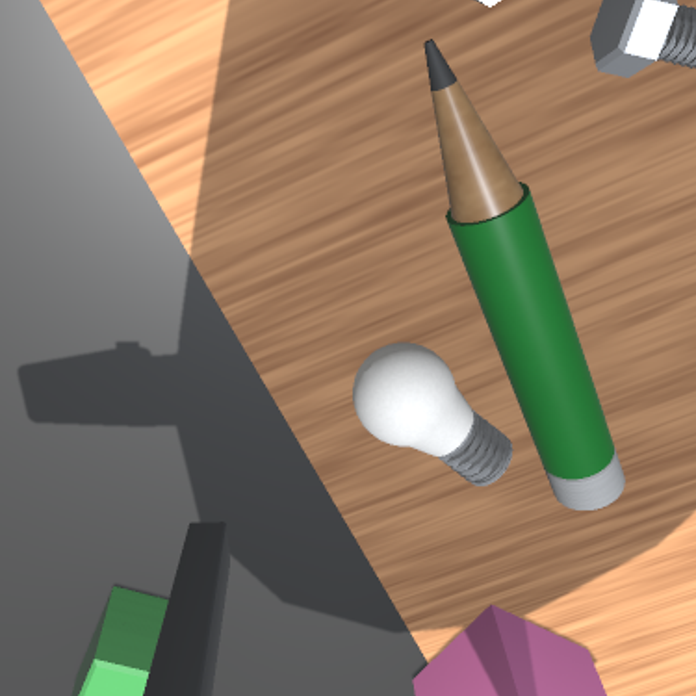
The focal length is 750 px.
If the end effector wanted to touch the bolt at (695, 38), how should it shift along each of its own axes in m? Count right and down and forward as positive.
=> [0.042, -0.065, 0.054]
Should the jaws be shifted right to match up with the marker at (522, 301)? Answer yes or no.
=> Yes.
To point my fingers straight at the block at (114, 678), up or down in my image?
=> down
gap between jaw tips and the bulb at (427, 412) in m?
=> 0.042
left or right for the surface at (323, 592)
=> left
